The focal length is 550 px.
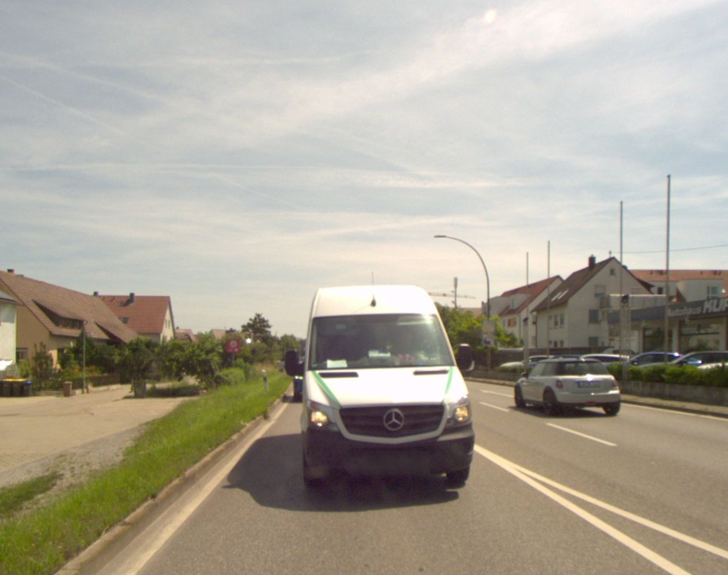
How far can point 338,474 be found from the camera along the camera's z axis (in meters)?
5.55

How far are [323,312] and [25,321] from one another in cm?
5102

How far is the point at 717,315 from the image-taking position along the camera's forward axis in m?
29.6

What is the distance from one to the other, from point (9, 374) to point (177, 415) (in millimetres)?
23264

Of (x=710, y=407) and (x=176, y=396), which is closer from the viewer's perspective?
(x=710, y=407)

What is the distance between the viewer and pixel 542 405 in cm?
1402

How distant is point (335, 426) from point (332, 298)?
250 centimetres

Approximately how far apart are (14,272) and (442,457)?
58447 millimetres

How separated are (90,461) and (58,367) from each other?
147 ft

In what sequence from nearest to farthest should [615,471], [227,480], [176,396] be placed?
[227,480] → [615,471] → [176,396]

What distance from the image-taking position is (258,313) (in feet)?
252

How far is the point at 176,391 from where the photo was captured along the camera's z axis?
31.2m

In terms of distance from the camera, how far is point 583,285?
59.0 metres

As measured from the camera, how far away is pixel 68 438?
14274mm

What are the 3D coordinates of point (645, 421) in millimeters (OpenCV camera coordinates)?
(6454, 3156, 12804)

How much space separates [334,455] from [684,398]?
1444 cm

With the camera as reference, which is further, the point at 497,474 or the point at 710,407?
the point at 710,407

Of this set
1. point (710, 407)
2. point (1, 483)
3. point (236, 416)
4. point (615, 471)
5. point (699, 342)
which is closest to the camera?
point (615, 471)

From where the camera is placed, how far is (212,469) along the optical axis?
7392mm

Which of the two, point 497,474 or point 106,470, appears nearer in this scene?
point 497,474

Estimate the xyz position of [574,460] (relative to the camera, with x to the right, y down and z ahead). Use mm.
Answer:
(3188, 2659, 8323)

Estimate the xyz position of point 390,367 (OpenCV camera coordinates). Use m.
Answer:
(0.32, 1.04, 6.95)

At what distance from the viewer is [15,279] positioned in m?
50.8
